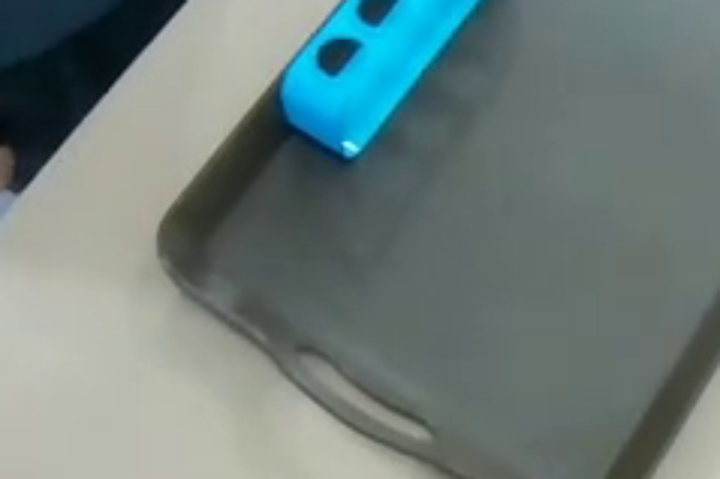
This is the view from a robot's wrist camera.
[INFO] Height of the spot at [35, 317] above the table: 0.0 cm.
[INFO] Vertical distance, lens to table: 55.8 cm.
